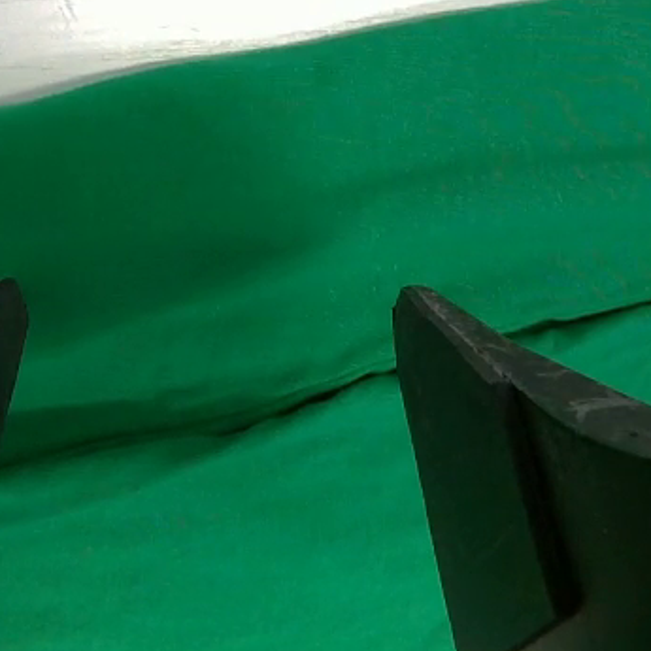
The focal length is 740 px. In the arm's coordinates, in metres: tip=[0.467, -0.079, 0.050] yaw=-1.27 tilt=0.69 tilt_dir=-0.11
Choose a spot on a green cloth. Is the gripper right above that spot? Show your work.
Green cloth: pixel (214, 225)
Going straight down, the gripper lands at: (180, 269)
Gap right in the image ≈ 0.007 m
Gap up in the image ≈ 0.010 m
Image right, in the arm's axes = (cos(yaw), sin(yaw)) = (cos(-1.27), sin(-1.27)) = (0.296, -0.955)
Image up, in the arm's axes = (-sin(yaw), cos(yaw)) = (0.955, 0.296)
Move = gap right × image right + gap up × image up = 0.007 × (0.296, -0.955) + 0.010 × (0.955, 0.296) = (0.012, -0.004) m
Goal = tip + move = (0.467, -0.079) + (0.012, -0.004) = (0.479, -0.083) m
Length of the move = √(0.012² + (-0.004)²) = 0.013 m
Lined up (within 0.02 m)? 0.013 < 0.02, so yes
